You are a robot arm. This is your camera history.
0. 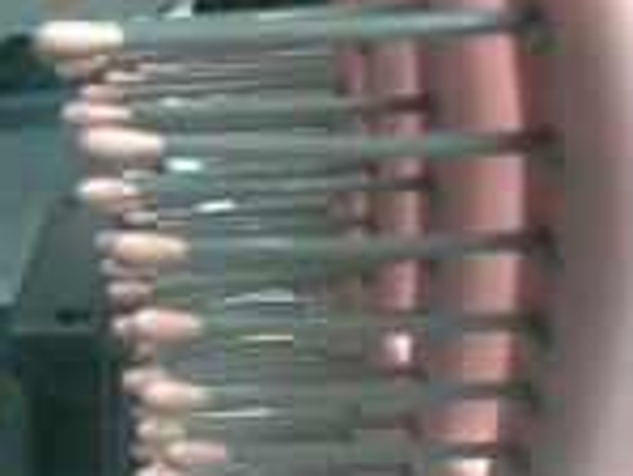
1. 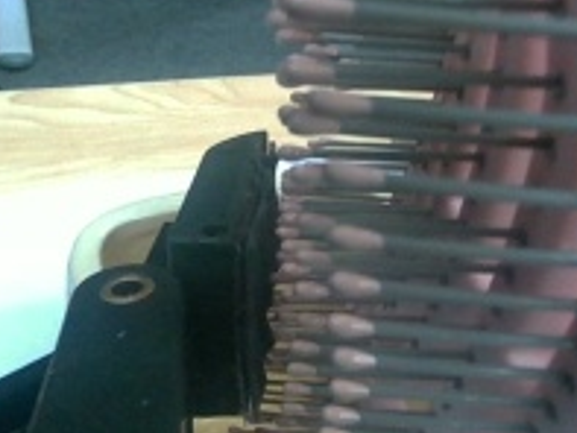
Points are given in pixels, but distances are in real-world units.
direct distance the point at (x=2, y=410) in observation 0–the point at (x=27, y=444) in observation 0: 5 millimetres
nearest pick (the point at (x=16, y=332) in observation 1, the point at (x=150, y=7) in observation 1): the point at (x=16, y=332) in observation 1
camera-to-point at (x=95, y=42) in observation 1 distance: 1362 millimetres
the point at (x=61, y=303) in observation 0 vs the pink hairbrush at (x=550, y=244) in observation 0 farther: the point at (x=61, y=303) in observation 0
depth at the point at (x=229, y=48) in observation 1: 1449 millimetres
